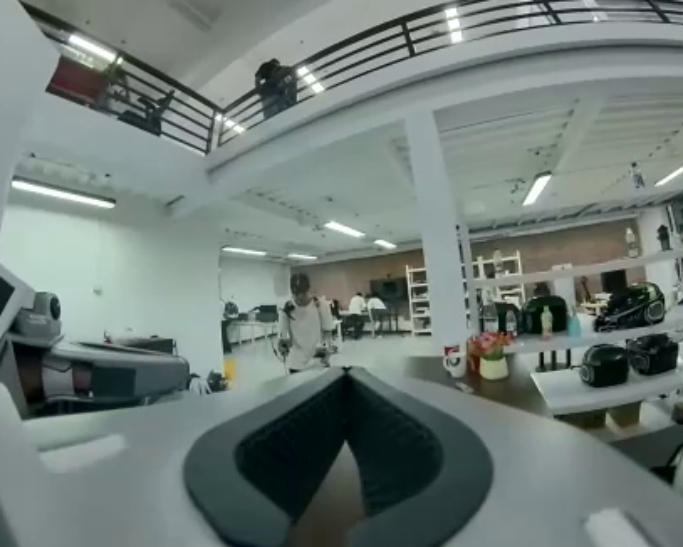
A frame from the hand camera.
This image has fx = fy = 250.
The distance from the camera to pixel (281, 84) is 2.25 m.
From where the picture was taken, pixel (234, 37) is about 2.46 m away.
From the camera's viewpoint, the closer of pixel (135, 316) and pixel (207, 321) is pixel (135, 316).
